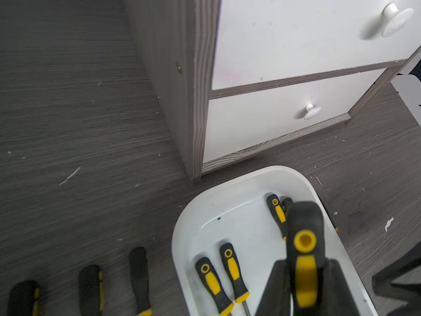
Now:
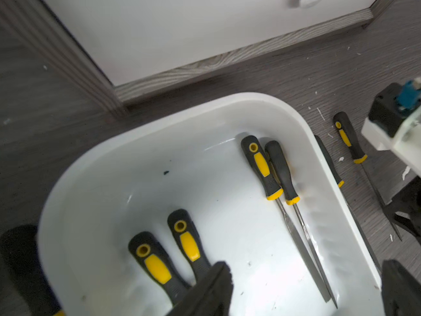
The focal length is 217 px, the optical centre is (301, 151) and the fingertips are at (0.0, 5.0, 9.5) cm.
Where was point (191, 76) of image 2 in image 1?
[240, 157]
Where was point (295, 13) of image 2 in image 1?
[302, 121]
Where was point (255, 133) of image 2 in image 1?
[276, 192]
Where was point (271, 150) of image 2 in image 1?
[286, 204]
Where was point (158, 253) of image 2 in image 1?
[213, 272]
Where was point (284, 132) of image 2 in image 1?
[296, 192]
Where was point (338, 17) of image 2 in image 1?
[327, 119]
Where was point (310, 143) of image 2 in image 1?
[314, 200]
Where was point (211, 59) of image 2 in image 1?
[251, 148]
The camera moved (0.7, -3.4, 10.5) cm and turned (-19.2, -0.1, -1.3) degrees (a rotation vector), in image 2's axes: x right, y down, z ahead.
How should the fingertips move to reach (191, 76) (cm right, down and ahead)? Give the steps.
In image 1: (240, 157)
Lens distortion: small
Without the rotation = (240, 157) rotated by (19.2, 0.1, 1.3) degrees = (238, 81)
Disparity in x = 238 - 191 = 47 px
Pixels from centre = 238 - 301 = -63 px
Depth = (focal length · move right - pixels from centre · move ahead) / disparity = (217 · 0.7 - (-63) · 10.5) / 47 = (151.9 - (-661.5)) / 47 = 813.4 / 47 = 17.3 cm
Right of the camera ≈ -8.8 cm
Down from the camera ≈ -5.6 cm
From the fingertips = (right, down, depth) - fingertips = (-8.8, -5.6, 17.3) - (0.0, 5.0, 9.5) = (-8.8, -10.6, 7.8) cm
Would the fingertips close on that exact spot? no
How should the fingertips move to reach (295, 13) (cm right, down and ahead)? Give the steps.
In image 1: (302, 121)
Lens distortion: small, but non-square pixels can throw off triangulation
Depth ≈ 19.8 cm
Right of the camera ≈ -0.6 cm
Down from the camera ≈ -11.8 cm
From the fingertips = (right, down, depth) - fingertips = (-0.6, -11.8, 19.8) - (0.0, 5.0, 9.5) = (-0.6, -16.8, 10.3) cm
Would the fingertips close on that exact spot? no
